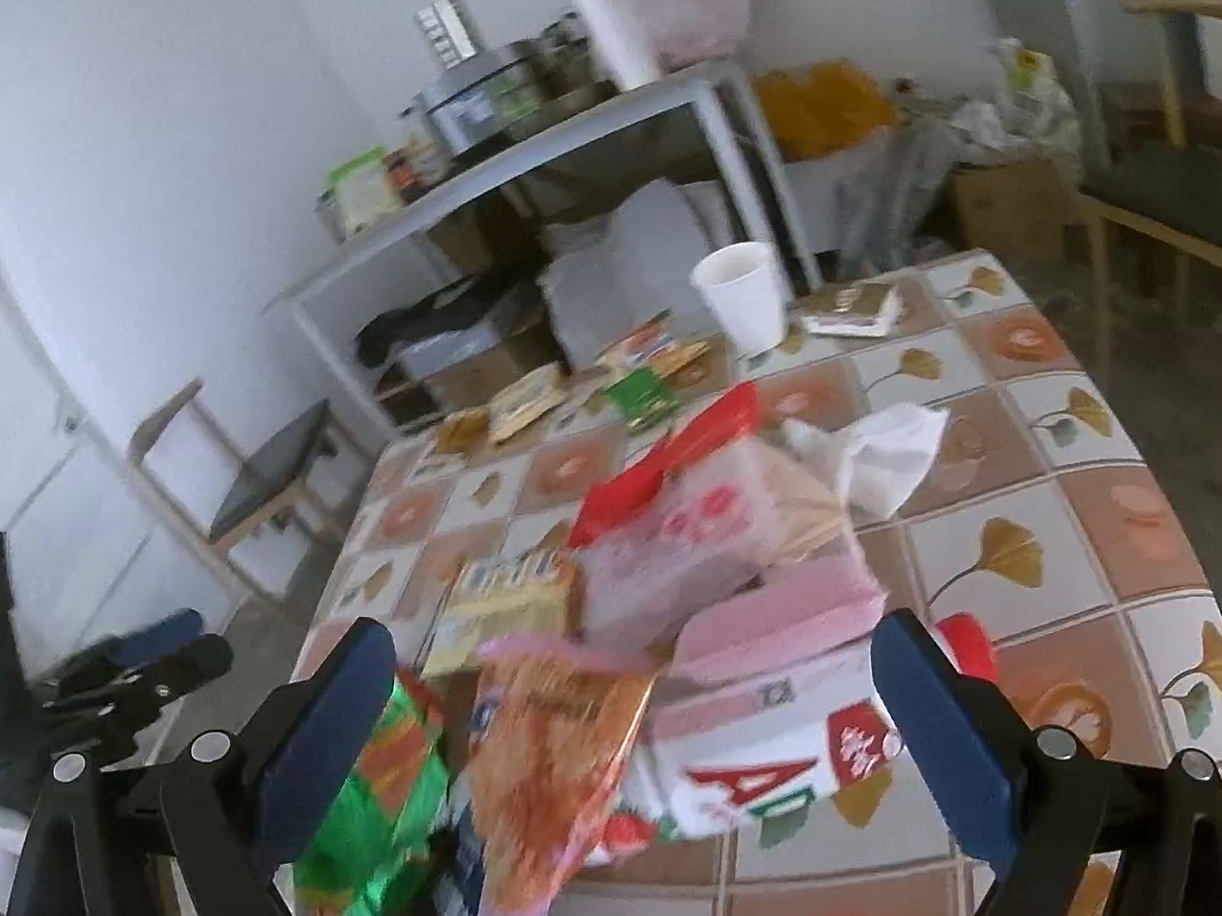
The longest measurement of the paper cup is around 10.1 centimetres.
